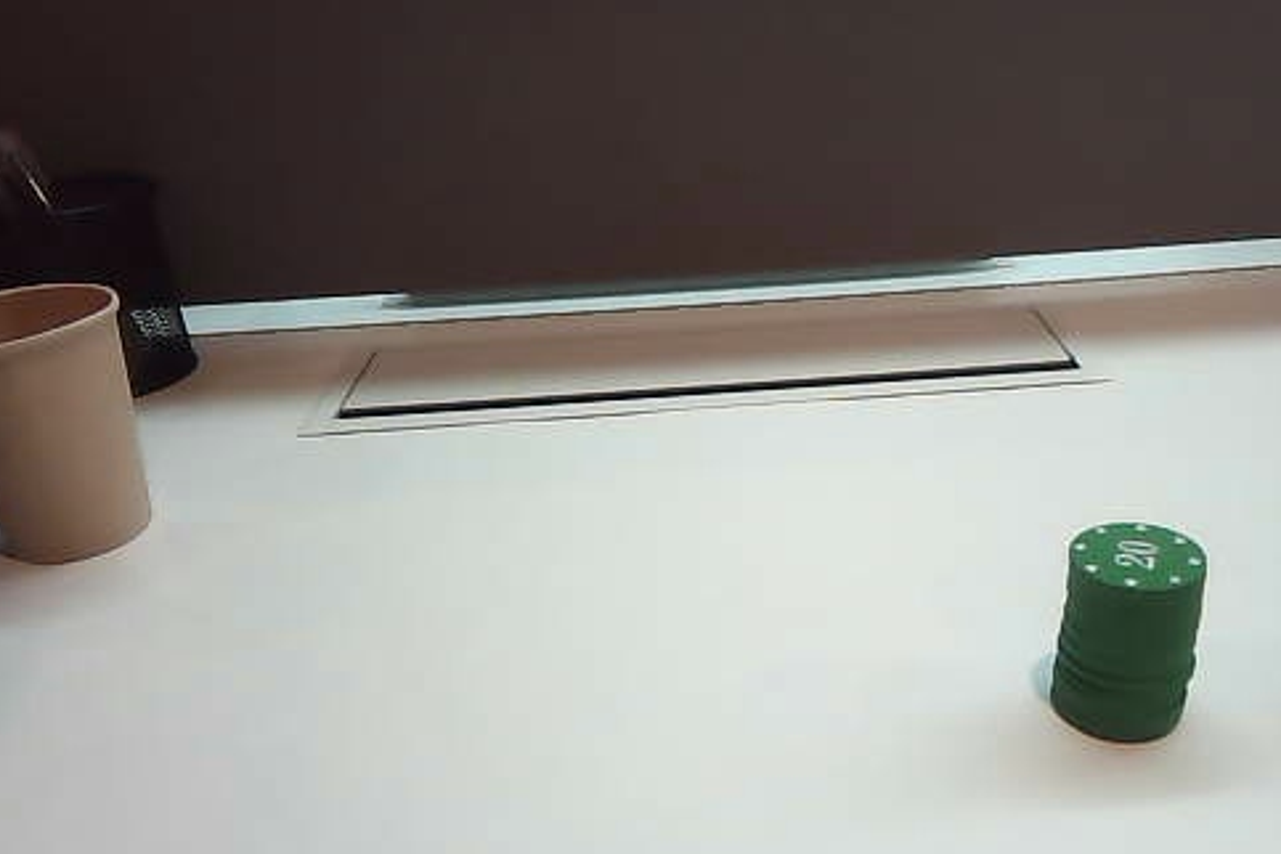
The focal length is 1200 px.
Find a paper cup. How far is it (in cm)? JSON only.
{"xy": [43, 417], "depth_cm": 43.8}
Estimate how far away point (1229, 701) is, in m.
0.370
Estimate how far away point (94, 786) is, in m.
0.354
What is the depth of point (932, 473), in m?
0.514
